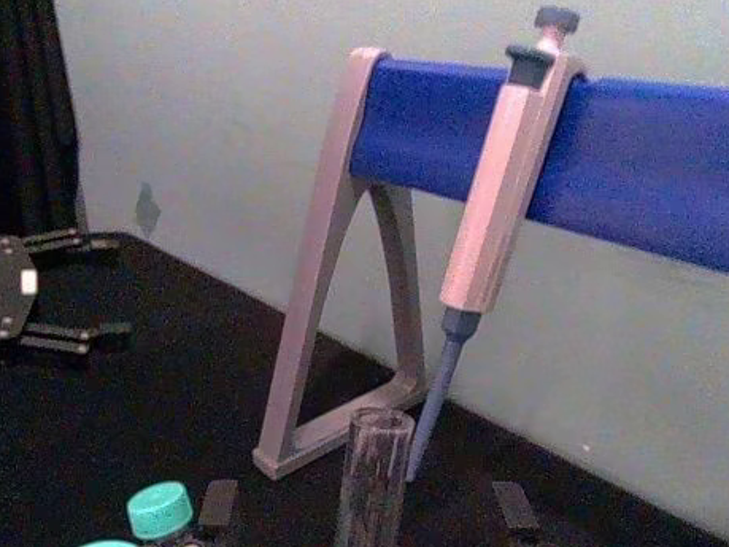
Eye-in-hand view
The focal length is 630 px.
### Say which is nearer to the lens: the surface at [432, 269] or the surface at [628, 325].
The surface at [628, 325].

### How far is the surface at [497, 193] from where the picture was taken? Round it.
Close to 28 cm.

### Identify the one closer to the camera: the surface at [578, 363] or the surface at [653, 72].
The surface at [653, 72], by the look of it.

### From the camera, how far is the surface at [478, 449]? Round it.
About 46 cm from the camera.

